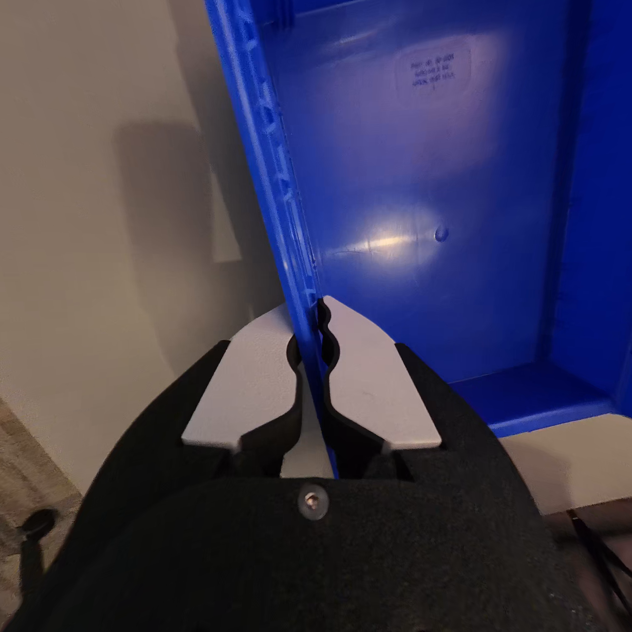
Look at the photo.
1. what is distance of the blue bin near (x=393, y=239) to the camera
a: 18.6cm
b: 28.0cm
a: 18.6cm
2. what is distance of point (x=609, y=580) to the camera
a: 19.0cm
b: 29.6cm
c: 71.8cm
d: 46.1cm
b: 29.6cm
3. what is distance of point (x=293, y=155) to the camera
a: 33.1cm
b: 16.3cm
b: 16.3cm
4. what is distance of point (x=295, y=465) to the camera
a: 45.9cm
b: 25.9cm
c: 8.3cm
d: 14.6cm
b: 25.9cm
